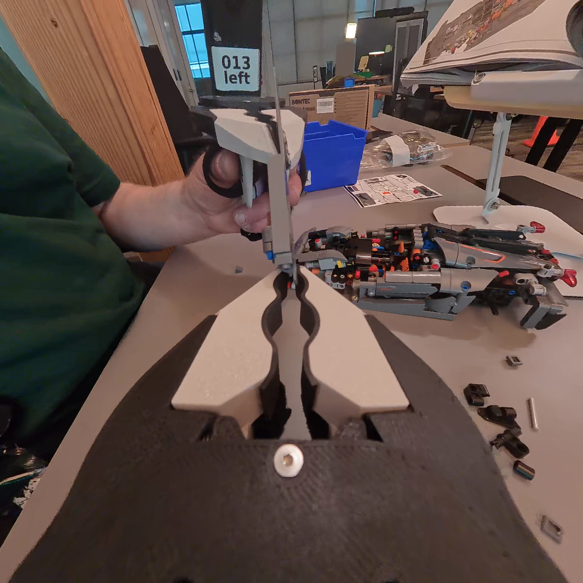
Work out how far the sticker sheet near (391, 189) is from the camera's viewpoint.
51.9 cm.
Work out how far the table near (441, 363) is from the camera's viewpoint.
21.4 cm.
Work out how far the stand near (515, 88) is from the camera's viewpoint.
24.9 cm.
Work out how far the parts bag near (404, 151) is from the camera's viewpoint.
58.2 cm.
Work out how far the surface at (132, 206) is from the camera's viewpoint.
35.4 cm.
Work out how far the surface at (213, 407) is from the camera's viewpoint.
6.3 cm.
